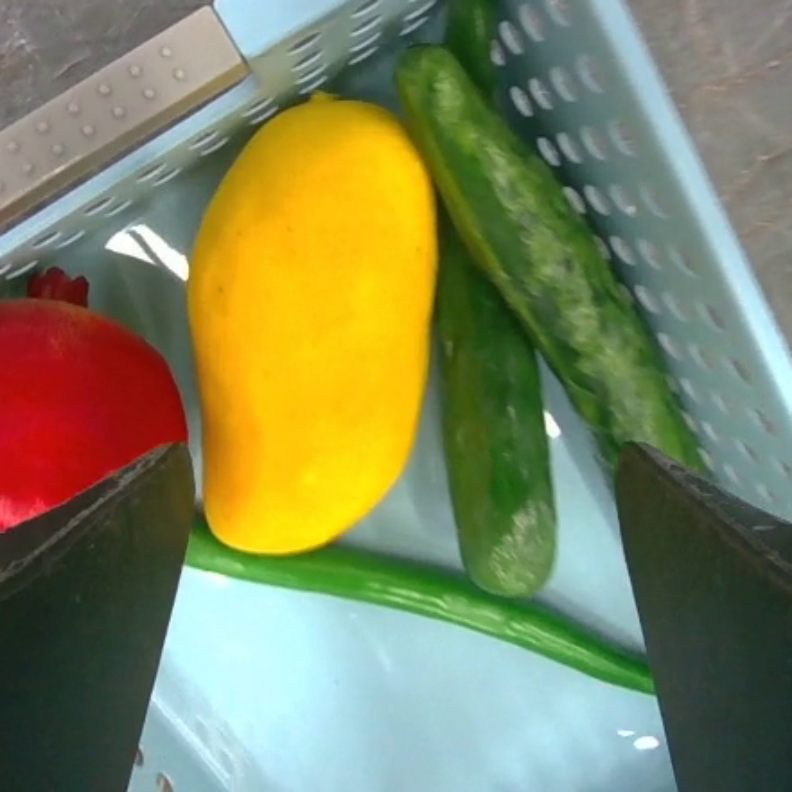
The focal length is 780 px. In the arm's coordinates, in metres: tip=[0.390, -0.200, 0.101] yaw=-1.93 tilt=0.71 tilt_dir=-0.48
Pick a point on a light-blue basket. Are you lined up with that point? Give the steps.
Light-blue basket: pixel (325, 694)
Where the gripper would land if lowered straight down: (388, 410)
Offset right in the image ≈ -0.017 m
Offset up in the image ≈ -0.110 m
Image right, in the arm's axes = (cos(yaw), sin(yaw)) = (cos(-1.93), sin(-1.93)) = (-0.352, -0.936)
Image up, in the arm's axes = (-sin(yaw), cos(yaw)) = (0.936, -0.352)
Move = offset right * image right + offset up * image up = -0.017 * (-0.352, -0.936) + (-0.110) * (0.936, -0.352) = (-0.097, 0.055) m
Goal = tip + move = (0.390, -0.200) + (-0.097, 0.055) = (0.293, -0.145) m
Length of the move = sqrt((-0.097)^2 + 0.055^2) = 0.112 m
Lined up (within 0.02 m)? 0.112 >= 0.02, so no
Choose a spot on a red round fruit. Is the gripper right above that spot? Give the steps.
Red round fruit: pixel (18, 401)
Where the gripper would land if lowered straight down: (388, 410)
Offset right in the image ≈ -0.080 m
Offset up in the image ≈ 0.007 m
Image right, in the arm's axes = (cos(yaw), sin(yaw)) = (cos(-1.93), sin(-1.93)) = (-0.352, -0.936)
Image up, in the arm's axes = (-sin(yaw), cos(yaw)) = (0.936, -0.352)
Move = offset right * image right + offset up * image up = -0.080 * (-0.352, -0.936) + 0.007 * (0.936, -0.352) = (0.035, 0.072) m
Goal = tip + move = (0.390, -0.200) + (0.035, 0.072) = (0.425, -0.128) m
Length of the move = sqrt(0.035^2 + 0.072^2) = 0.080 m
Lined up (within 0.02 m)? 0.080 >= 0.02, so no
